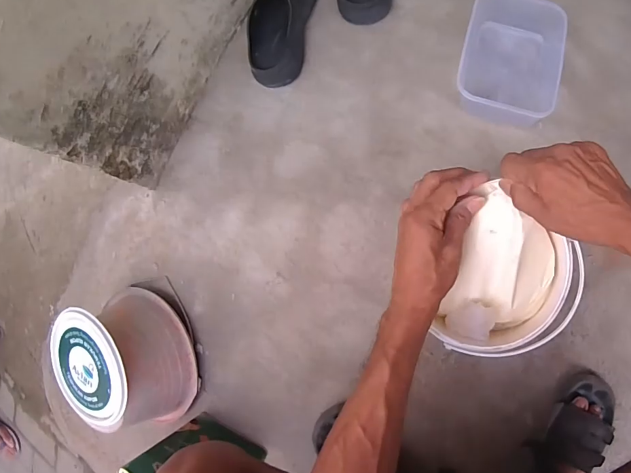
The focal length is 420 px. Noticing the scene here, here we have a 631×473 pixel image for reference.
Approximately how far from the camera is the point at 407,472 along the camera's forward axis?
0.570 metres

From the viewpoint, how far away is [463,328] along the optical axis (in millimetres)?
401

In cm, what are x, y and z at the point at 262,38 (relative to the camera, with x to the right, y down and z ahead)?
(-10.3, -32.4, 63.5)

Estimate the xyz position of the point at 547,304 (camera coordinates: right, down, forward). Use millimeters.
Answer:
(259, 73, 415)

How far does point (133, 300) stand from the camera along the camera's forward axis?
65.4cm

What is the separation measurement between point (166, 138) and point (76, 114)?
21.7 centimetres

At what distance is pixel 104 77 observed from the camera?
18.70 inches

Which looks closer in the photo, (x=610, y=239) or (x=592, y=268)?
(x=610, y=239)

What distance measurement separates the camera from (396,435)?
0.310 meters

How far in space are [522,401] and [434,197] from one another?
38.6cm

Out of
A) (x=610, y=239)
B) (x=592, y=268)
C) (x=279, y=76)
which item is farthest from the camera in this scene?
(x=279, y=76)

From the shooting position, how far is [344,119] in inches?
24.68

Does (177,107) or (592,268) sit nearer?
(592,268)

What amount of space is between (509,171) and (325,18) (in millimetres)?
479

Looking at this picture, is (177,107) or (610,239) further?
(177,107)

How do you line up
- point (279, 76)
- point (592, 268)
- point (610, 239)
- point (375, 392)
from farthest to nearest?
point (279, 76) > point (592, 268) > point (375, 392) > point (610, 239)

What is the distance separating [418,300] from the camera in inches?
13.54

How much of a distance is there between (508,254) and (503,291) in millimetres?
40

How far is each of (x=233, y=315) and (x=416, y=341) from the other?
1.328 ft

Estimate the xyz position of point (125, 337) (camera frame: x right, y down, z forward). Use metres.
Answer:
(-0.291, 0.136, 0.569)

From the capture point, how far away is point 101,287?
30.57 inches

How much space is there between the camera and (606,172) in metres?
0.270

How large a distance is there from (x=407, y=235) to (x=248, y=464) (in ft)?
0.793
